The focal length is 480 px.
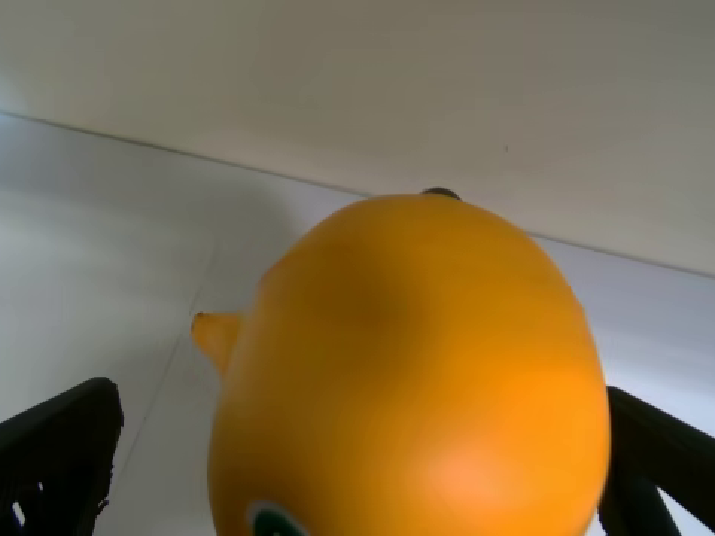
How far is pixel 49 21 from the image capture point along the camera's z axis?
0.183 metres

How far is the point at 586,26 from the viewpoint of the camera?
146 mm

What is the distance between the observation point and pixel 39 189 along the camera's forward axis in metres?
0.208

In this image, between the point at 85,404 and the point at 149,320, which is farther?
the point at 149,320

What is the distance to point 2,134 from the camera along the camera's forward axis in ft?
0.727

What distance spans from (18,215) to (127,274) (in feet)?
0.199

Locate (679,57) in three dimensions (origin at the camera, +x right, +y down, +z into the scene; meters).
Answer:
(0.095, -0.062, 0.148)

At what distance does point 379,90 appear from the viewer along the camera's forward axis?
0.587 ft

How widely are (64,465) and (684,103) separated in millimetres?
193

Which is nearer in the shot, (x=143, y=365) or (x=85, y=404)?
(x=85, y=404)

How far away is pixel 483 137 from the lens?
0.186m

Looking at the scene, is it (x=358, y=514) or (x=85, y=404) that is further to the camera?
(x=85, y=404)

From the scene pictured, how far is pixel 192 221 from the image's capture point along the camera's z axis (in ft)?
0.686

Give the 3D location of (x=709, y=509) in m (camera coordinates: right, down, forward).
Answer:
(0.048, 0.033, 0.069)

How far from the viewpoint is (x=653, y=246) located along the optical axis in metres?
0.215

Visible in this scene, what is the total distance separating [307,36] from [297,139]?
48 mm

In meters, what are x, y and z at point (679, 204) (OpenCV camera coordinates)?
(0.123, -0.024, 0.192)

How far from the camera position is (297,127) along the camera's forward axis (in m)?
0.202

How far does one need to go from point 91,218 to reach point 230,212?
2.38 inches

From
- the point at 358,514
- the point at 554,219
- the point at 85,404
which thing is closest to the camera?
the point at 358,514

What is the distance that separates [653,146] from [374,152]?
0.329ft

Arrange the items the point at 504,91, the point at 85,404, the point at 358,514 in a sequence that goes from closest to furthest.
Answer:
1. the point at 358,514
2. the point at 85,404
3. the point at 504,91

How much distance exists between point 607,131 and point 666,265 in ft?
0.283
